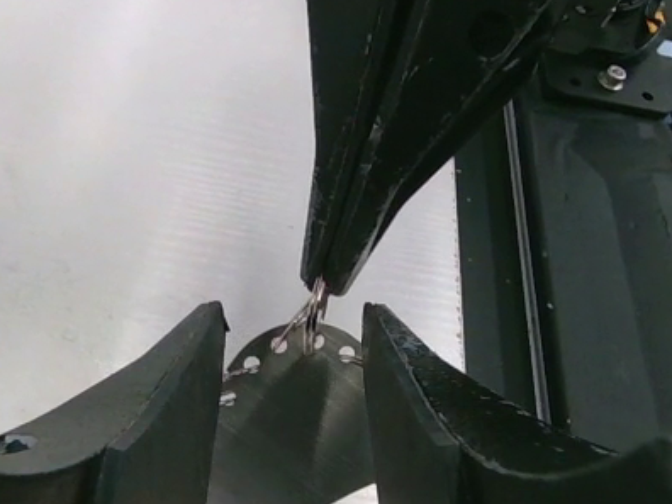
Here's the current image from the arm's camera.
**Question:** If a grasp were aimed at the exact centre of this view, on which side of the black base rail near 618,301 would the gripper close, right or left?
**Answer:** left

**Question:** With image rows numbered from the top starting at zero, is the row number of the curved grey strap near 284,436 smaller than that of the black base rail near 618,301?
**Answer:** no

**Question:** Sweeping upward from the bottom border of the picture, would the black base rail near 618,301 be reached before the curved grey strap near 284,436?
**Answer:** no

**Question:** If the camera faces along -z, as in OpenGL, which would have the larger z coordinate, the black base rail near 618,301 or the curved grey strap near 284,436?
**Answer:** the curved grey strap

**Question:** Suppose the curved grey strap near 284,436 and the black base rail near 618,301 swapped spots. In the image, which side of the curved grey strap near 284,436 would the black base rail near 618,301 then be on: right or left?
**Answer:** left

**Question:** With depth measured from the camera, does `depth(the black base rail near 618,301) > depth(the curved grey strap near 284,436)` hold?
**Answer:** yes

